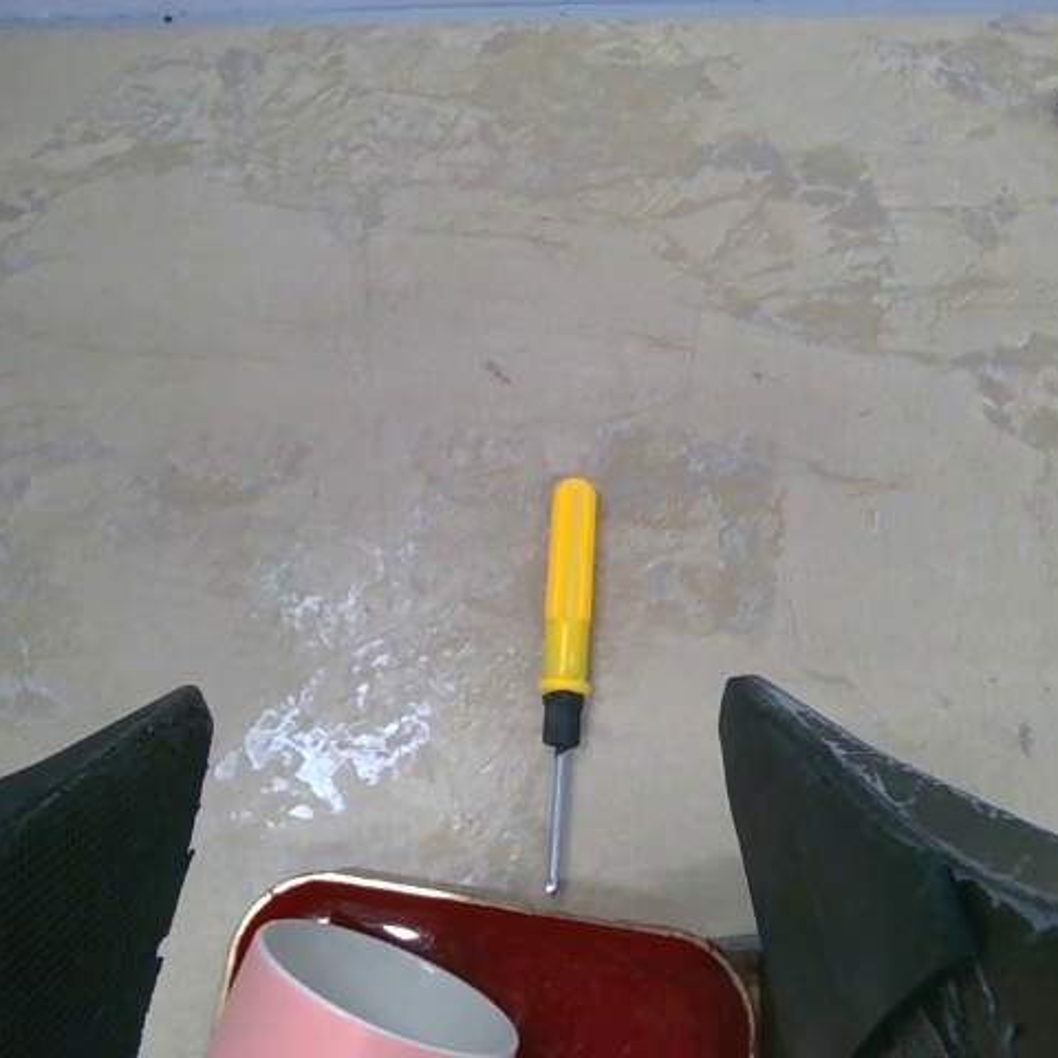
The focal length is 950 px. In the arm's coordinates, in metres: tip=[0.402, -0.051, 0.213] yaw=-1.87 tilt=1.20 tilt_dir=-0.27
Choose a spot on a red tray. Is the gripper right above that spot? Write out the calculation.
Red tray: at (613, 990)
Where the gripper would land: (528, 813)
Offset right in the image ~ 0.029 m
Offset up in the image ~ -0.056 m
Image right, in the arm's axes = (cos(yaw), sin(yaw)) = (cos(-1.87), sin(-1.87)) = (-0.295, -0.956)
Image up, in the arm's axes = (-sin(yaw), cos(yaw)) = (0.956, -0.295)
Move = offset right * image right + offset up * image up = 0.029 * (-0.295, -0.956) + (-0.056) * (0.956, -0.295) = (-0.062, -0.011) m
Target = tip + move = (0.402, -0.051) + (-0.062, -0.011) = (0.340, -0.062) m
Length of the move = sqrt((-0.062)**2 + (-0.011)**2) = 0.063 m
Lined up (within 0.02 m)? 0.063 >= 0.02, so no
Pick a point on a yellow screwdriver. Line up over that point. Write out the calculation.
Yellow screwdriver: at (574, 497)
Where the gripper would land: (528, 813)
Offset right in the image ~ 0.018 m
Offset up in the image ~ 0.111 m
Image right, in the arm's axes = (cos(yaw), sin(yaw)) = (cos(-1.87), sin(-1.87)) = (-0.295, -0.956)
Image up, in the arm's axes = (-sin(yaw), cos(yaw)) = (0.956, -0.295)
Move = offset right * image right + offset up * image up = 0.018 * (-0.295, -0.956) + 0.111 * (0.956, -0.295) = (0.101, -0.050) m
Target = tip + move = (0.402, -0.051) + (0.101, -0.050) = (0.503, -0.101) m
Length of the move = sqrt(0.101**2 + (-0.050)**2) = 0.113 m
Lined up before moving (within 0.02 m)? 0.113 >= 0.02, so no
